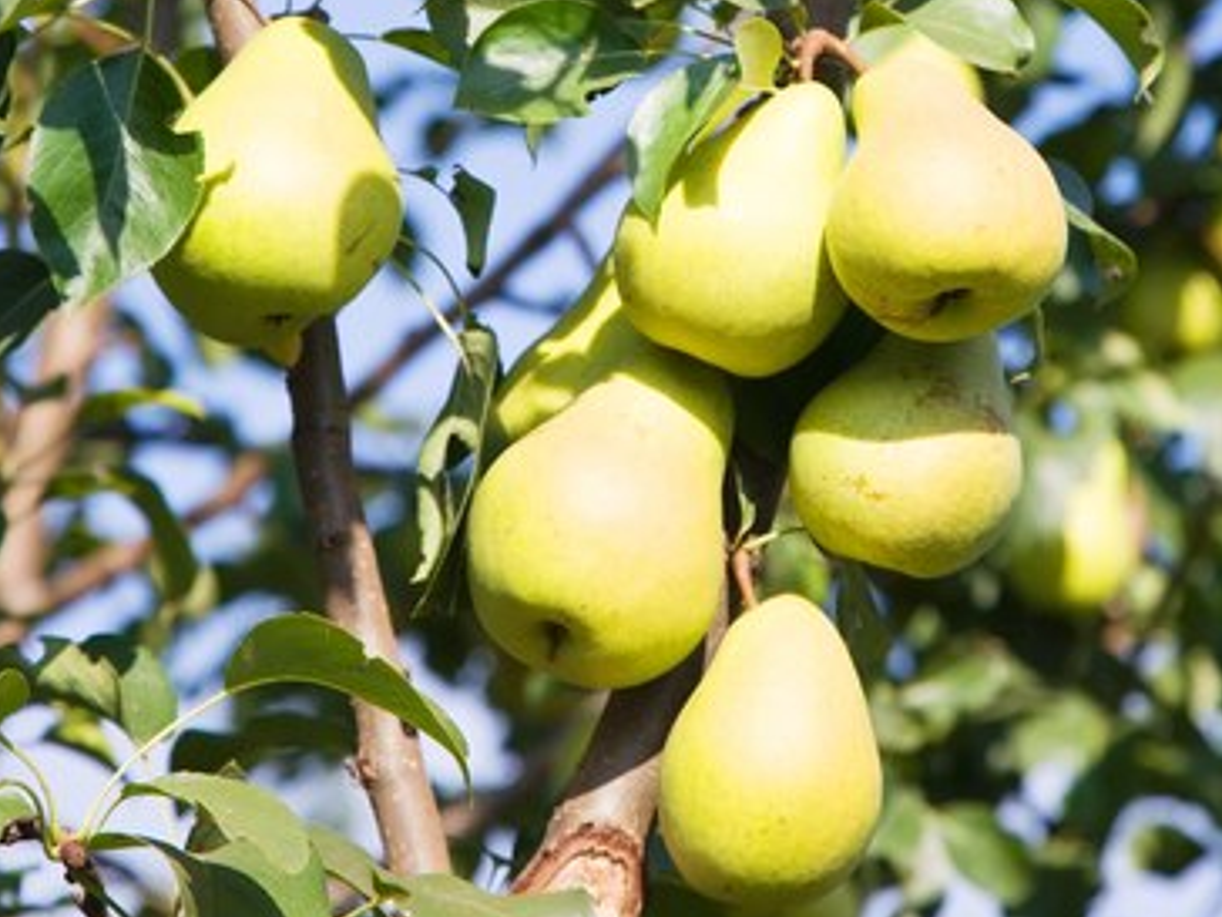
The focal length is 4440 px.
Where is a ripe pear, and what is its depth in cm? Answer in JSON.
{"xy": [283, 193], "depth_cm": 127.8}
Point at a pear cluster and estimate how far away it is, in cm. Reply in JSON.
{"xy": [857, 445], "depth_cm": 125.7}
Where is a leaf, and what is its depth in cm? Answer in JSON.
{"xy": [109, 172], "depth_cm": 126.6}
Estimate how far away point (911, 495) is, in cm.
125.2
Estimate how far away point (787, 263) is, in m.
1.259
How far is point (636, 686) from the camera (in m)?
1.284
